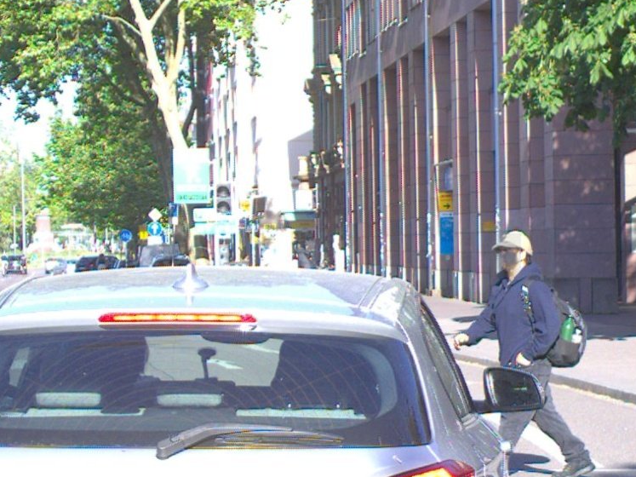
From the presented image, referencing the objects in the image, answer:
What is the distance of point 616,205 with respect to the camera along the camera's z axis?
60.0 m

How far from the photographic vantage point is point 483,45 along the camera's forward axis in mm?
76820

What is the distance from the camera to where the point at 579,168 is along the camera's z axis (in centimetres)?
6013

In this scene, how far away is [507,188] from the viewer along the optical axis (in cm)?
7310

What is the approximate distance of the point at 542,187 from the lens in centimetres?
6753
